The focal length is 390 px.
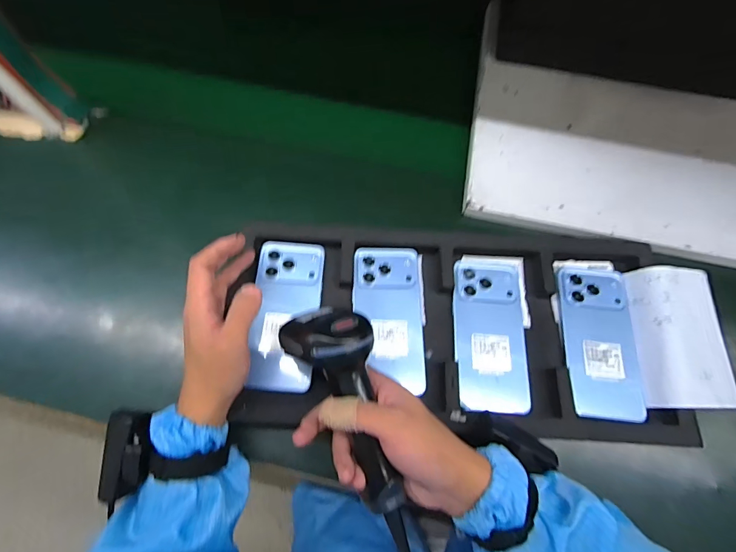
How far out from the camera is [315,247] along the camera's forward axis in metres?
0.447

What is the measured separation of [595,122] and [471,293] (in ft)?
1.038

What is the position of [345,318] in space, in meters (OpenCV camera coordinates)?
(-0.019, 0.034, 0.319)

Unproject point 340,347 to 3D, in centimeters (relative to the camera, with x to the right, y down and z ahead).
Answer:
(-2.3, 5.6, 31.2)

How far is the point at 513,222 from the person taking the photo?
0.482m

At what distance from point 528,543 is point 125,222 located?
1.712ft

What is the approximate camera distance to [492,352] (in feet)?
1.387

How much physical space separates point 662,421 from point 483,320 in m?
0.190

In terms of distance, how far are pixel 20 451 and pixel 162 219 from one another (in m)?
0.984

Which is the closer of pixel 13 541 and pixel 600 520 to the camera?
pixel 600 520

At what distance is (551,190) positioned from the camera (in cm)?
49.0

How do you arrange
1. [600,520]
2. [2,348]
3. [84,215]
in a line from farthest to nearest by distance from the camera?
[84,215]
[2,348]
[600,520]

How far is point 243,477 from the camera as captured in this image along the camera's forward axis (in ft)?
1.157

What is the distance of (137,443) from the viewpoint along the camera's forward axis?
1.044 ft

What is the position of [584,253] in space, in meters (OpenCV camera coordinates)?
(0.251, -0.027, 0.462)

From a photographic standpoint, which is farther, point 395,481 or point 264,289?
point 264,289

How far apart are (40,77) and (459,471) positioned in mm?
628

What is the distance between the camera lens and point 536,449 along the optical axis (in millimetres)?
347

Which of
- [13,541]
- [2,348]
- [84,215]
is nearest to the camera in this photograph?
[2,348]

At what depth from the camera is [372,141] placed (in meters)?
0.568

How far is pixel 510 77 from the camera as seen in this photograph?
1.804 ft

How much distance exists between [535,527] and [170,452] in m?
0.282

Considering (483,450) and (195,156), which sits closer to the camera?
(483,450)
